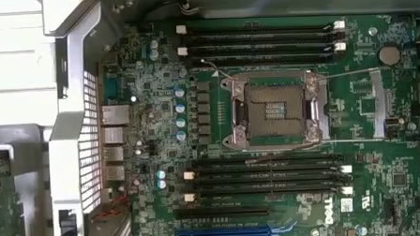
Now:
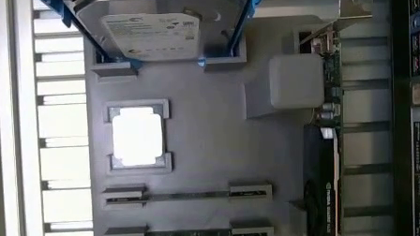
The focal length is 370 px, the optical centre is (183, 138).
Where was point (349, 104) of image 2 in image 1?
hidden
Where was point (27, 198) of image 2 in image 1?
out of view
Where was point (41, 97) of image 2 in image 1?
out of view
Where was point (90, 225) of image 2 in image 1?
out of view
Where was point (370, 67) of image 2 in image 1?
hidden
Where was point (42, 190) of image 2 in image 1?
out of view
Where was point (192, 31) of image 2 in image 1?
out of view
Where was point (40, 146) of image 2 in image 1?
out of view
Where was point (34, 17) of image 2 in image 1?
out of view
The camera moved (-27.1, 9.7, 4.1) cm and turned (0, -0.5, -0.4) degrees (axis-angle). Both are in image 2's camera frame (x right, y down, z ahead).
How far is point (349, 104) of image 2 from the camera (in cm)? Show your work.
In image 1: hidden, so can't triangulate
Estimated depth ≈ 34.1 cm
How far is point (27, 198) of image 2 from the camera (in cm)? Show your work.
In image 1: out of view, so can't triangulate
Estimated depth ≈ 34.5 cm
